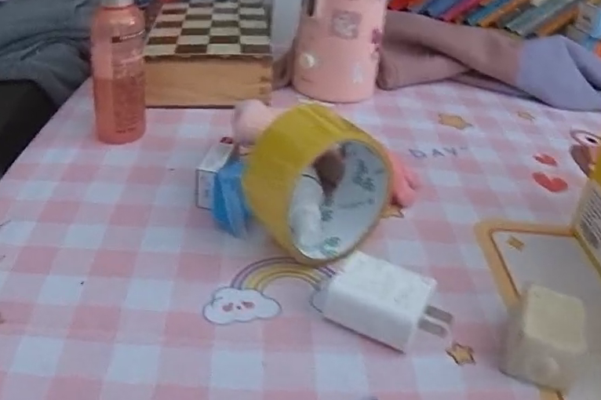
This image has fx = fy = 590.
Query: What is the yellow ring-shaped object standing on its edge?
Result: It is a roll of tape.
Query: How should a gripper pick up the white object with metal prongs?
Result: Grip it by its plastic body and avoid squeezing or bending the prongs.
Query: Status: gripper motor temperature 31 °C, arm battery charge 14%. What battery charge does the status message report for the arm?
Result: 14%
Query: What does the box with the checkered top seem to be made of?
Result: It seems to be made of wood.
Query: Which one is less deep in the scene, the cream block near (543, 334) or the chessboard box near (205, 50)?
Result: cream block
